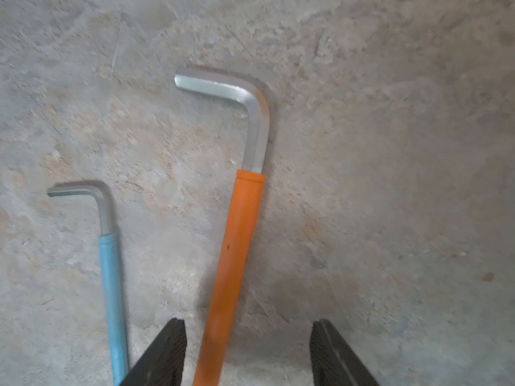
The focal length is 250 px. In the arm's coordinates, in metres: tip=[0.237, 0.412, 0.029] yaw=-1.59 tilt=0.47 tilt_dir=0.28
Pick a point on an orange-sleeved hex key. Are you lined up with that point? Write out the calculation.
Orange-sleeved hex key: at (237, 252)
Spot straight below the gripper: (255, 308)
Error right in the image ≈ -0.006 m
Error up in the image ≈ 0.026 m
Image right, in the arm's axes = (cos(yaw), sin(yaw)) = (cos(-1.59), sin(-1.59)) = (-0.019, -1.000)
Image up, in the arm's axes = (-sin(yaw), cos(yaw)) = (1.000, -0.019)
Move = error right * image right + error up * image up = -0.006 * (-0.019, -1.000) + 0.026 * (1.000, -0.019) = (0.026, 0.006) m
Goal = tip + move = (0.237, 0.412) + (0.026, 0.006) = (0.263, 0.418) m
Distance to move = sqrt(0.026^2 + 0.006^2) = 0.027 m
Lined up (within 0.02 m)? 0.027 >= 0.02, so no
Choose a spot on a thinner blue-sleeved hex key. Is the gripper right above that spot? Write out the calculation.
Thinner blue-sleeved hex key: at (111, 283)
Spot straight below the gripper: (255, 308)
Error right in the image ≈ -0.065 m
Error up in the image ≈ 0.008 m
Image right, in the arm's axes = (cos(yaw), sin(yaw)) = (cos(-1.59), sin(-1.59)) = (-0.019, -1.000)
Image up, in the arm's axes = (-sin(yaw), cos(yaw)) = (1.000, -0.019)
Move = error right * image right + error up * image up = -0.065 * (-0.019, -1.000) + 0.008 * (1.000, -0.019) = (0.009, 0.065) m
Goal = tip + move = (0.237, 0.412) + (0.009, 0.065) = (0.246, 0.477) m
Distance to move = sqrt(0.009^2 + 0.065^2) = 0.066 m
Lined up (within 0.02 m)? 0.066 >= 0.02, so no
